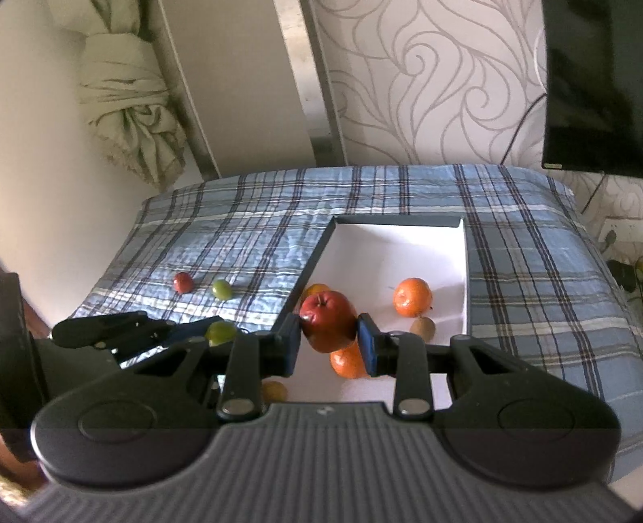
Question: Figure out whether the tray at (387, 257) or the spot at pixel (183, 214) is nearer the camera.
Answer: the tray at (387, 257)

